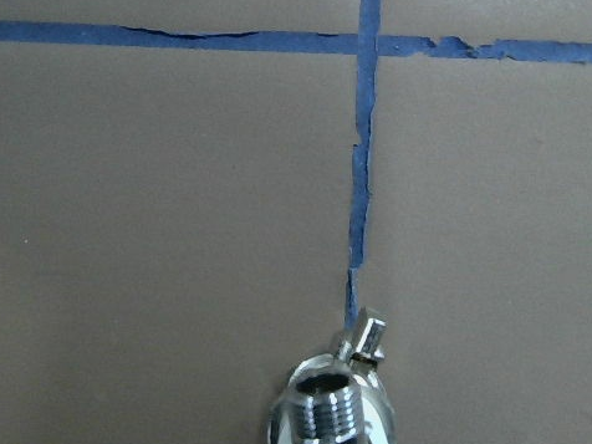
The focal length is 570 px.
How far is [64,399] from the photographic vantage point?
0.885 ft

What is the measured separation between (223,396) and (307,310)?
56mm

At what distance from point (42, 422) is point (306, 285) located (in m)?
0.14

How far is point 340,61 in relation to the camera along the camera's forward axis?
272 millimetres

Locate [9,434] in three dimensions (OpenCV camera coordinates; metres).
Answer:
(-0.134, 0.100, 0.270)

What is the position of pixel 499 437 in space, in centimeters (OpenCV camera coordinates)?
(9.2, 9.8, 26.1)

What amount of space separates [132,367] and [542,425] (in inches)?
7.49

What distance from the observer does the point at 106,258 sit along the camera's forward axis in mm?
272

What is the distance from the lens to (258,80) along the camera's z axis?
0.895 feet

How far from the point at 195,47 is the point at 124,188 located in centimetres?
7.5

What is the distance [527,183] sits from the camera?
0.27 meters

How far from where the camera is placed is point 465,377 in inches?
10.34

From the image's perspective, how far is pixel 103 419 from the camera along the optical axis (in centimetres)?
26.8

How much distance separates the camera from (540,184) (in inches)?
10.44

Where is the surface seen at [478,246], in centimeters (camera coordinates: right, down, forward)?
(8.4, 1.1, 26.5)

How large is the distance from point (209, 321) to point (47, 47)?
0.15 metres

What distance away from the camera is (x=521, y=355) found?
26.2 cm

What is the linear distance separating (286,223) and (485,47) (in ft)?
0.41
